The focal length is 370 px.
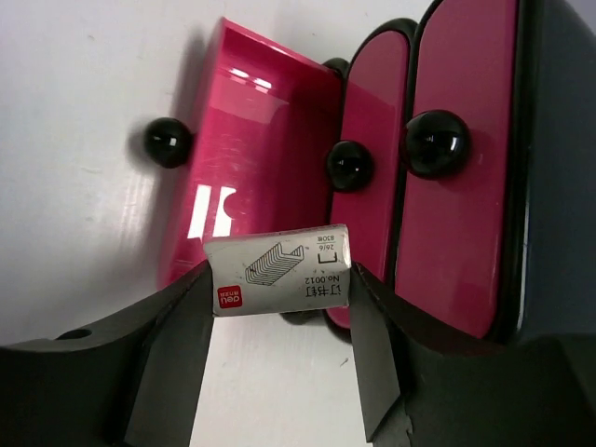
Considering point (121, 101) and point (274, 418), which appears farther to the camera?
point (274, 418)

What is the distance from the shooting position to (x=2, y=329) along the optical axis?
193mm

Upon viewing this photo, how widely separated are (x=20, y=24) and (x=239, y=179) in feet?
0.493

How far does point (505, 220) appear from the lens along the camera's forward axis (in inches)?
5.30

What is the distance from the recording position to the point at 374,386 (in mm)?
96

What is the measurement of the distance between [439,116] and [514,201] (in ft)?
0.152

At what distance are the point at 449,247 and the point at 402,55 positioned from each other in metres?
0.111

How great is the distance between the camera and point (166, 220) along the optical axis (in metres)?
0.242

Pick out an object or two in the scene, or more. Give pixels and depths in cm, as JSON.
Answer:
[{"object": "bottom drawer", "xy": [252, 158], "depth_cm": 26.9}, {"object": "top drawer", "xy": [466, 168], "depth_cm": 15.0}, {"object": "whitish block", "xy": [271, 265], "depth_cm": 13.4}]

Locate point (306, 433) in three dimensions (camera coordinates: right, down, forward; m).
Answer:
(0.007, 0.169, 0.300)

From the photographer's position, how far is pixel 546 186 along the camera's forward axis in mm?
140

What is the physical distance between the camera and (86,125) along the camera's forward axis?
217 mm

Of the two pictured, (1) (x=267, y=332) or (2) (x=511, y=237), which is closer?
(2) (x=511, y=237)

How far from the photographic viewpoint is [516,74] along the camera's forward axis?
0.138 meters

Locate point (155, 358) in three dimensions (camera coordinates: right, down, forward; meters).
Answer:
(-0.032, 0.029, 0.082)

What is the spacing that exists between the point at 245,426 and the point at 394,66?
0.867ft

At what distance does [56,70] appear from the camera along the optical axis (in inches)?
8.26

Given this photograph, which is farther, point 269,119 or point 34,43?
point 269,119
